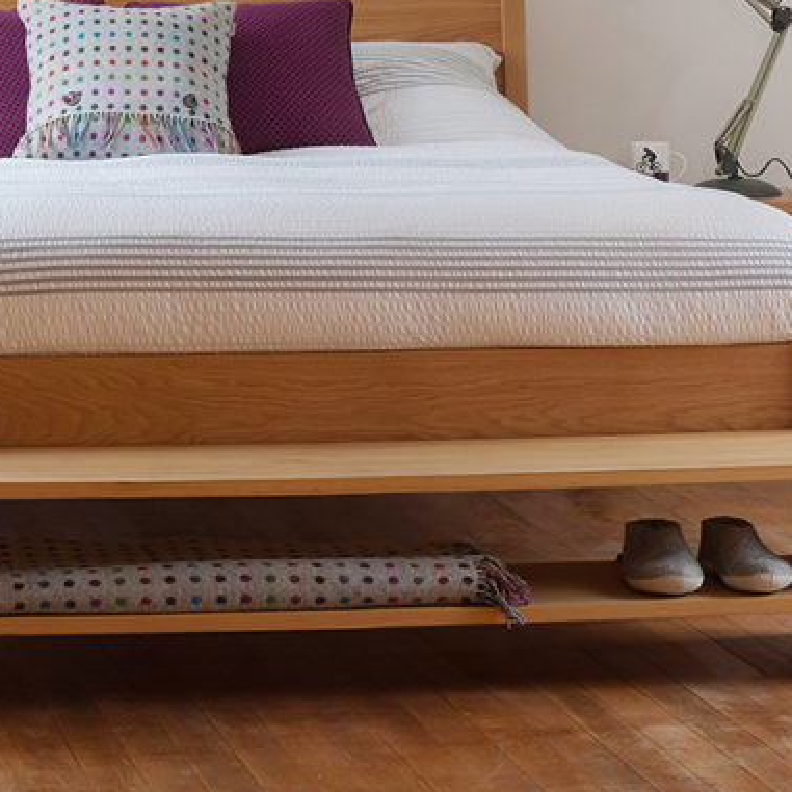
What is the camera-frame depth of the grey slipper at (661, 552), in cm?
300.2
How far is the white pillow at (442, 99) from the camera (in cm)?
441.8
